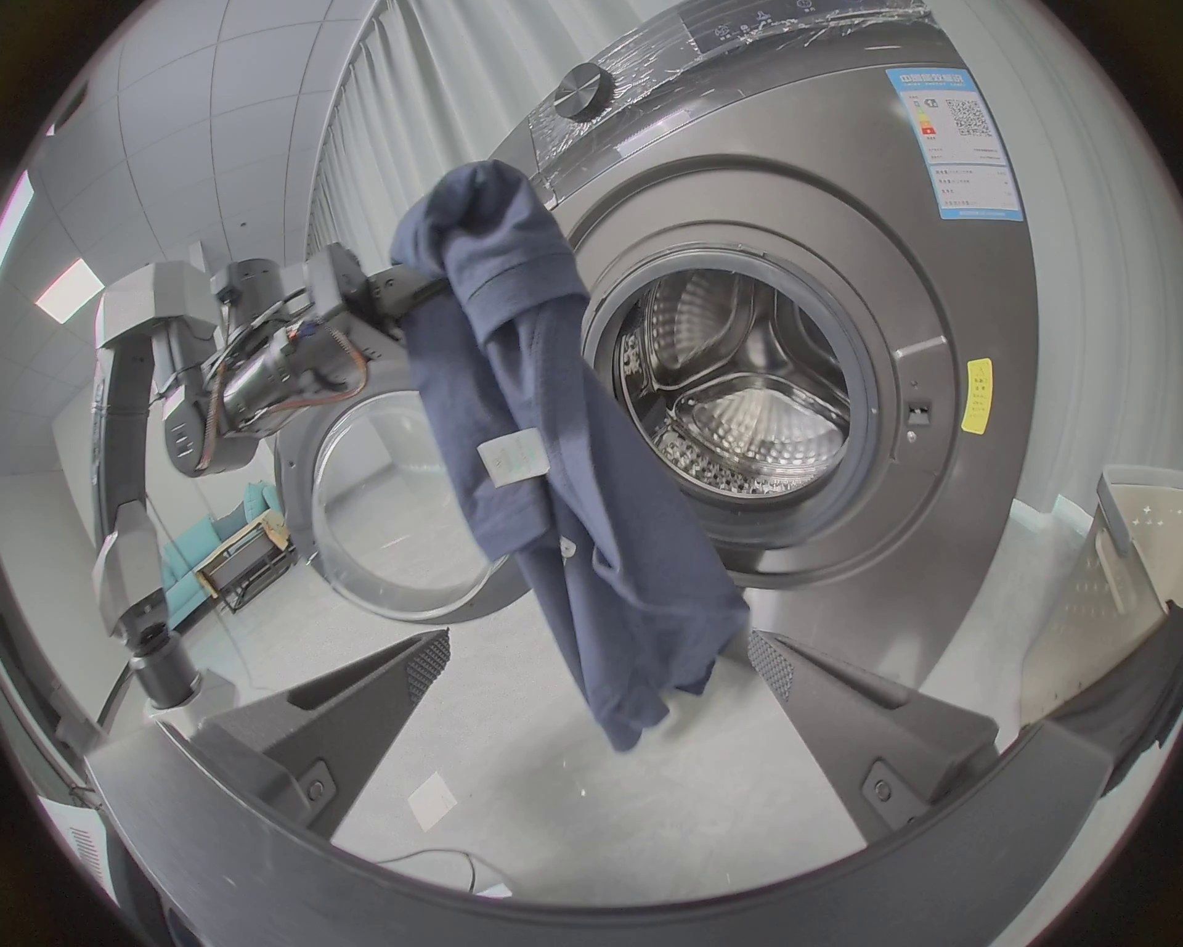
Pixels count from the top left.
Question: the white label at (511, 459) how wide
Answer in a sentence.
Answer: I'd say 0.028 m.

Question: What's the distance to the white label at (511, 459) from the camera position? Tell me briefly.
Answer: Depth: 0.182 m.

